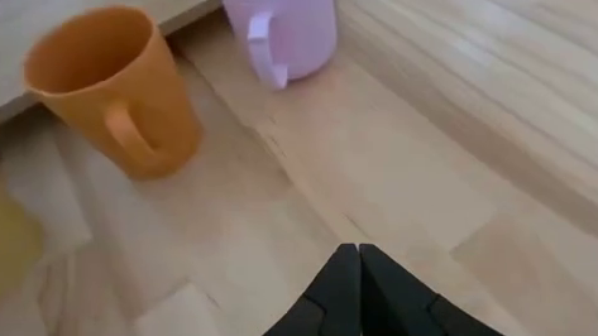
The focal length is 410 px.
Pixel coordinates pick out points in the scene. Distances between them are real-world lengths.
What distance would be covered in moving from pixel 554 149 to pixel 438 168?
8.1cm

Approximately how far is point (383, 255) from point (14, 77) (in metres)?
0.38

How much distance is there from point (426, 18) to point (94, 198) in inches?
12.84

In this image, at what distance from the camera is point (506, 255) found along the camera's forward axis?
0.24m

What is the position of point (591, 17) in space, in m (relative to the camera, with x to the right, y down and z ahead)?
(0.253, -0.131, 0.346)

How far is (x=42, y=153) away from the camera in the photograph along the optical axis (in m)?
0.37

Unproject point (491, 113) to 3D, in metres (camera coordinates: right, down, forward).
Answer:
(0.145, -0.041, 0.303)

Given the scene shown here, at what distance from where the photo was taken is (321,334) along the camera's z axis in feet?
0.20

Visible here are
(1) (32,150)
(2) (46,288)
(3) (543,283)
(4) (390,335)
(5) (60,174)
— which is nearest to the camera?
(4) (390,335)

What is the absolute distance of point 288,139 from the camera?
1.060 feet

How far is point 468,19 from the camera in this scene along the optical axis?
0.37 m

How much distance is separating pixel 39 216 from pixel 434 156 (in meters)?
0.30

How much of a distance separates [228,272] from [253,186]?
0.07 m

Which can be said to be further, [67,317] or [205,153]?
[205,153]

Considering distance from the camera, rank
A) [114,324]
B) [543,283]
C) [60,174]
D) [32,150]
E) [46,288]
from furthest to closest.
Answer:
[32,150], [60,174], [46,288], [114,324], [543,283]

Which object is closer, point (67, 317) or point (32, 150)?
point (67, 317)

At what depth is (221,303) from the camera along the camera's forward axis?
253 mm

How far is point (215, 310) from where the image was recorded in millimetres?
251

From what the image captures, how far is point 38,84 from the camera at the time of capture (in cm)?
26.9

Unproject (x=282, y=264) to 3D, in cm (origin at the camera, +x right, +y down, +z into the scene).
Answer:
(-1.0, 6.2, 26.1)

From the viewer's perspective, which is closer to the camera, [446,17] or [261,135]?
[261,135]

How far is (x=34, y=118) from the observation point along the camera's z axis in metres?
0.40

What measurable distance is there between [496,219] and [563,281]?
0.05 metres
